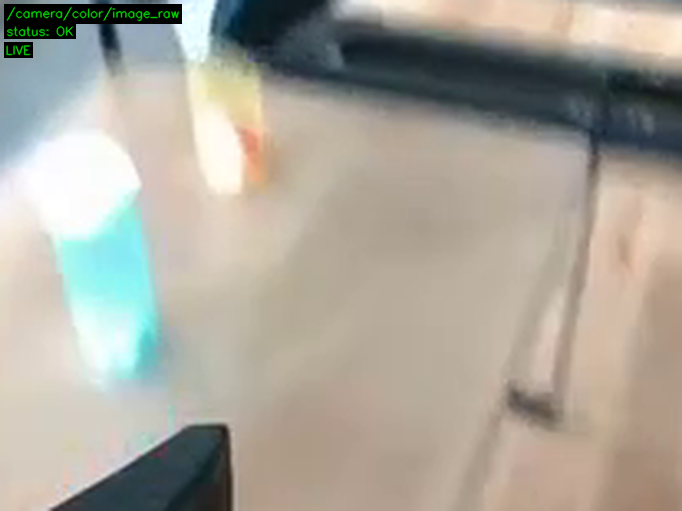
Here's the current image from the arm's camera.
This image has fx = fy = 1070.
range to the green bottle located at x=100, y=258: 28 centimetres
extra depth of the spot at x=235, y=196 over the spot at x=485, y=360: 6 centimetres
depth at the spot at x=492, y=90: 66 centimetres
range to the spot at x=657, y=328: 52 centimetres
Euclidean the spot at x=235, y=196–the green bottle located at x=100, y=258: 9 centimetres
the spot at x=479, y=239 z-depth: 35 centimetres
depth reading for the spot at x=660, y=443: 46 centimetres
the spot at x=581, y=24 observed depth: 74 centimetres
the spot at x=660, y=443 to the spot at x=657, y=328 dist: 7 centimetres
